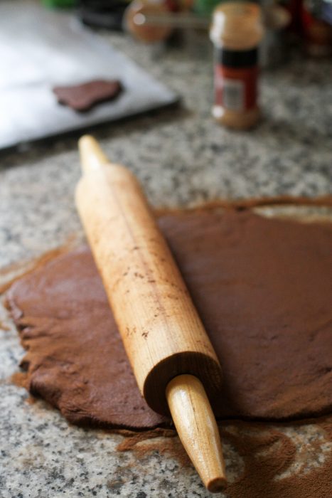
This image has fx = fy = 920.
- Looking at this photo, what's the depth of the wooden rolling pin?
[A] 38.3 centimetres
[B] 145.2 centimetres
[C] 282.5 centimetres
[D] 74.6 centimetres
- D
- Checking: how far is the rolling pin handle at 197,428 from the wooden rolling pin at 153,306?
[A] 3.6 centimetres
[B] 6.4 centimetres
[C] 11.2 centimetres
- C
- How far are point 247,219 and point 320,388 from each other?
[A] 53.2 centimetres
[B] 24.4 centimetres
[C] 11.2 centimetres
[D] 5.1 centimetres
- B
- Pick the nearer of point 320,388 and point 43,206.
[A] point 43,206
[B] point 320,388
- B
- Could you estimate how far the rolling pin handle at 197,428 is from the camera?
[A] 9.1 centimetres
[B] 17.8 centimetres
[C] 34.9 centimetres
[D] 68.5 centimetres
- D
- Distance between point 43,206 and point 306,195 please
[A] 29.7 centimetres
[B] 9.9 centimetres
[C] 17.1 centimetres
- A
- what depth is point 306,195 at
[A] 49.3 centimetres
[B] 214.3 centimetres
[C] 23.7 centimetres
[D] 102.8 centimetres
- D
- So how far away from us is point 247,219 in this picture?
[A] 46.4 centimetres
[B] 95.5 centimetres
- B
